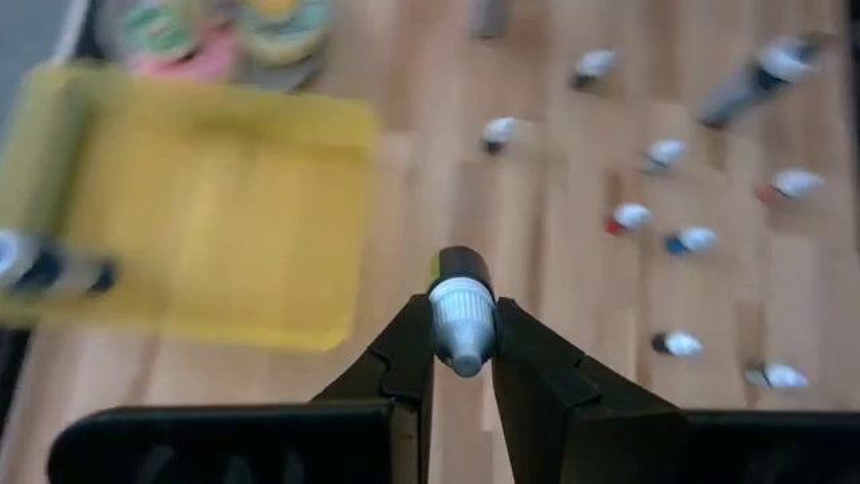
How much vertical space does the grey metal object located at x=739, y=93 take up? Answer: About 6.3 cm.
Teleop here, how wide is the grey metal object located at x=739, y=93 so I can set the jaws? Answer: About 3.2 cm.
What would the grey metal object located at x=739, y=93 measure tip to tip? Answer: About 6.0 cm.
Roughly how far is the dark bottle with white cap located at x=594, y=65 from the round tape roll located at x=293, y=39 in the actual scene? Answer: About 26.8 cm.
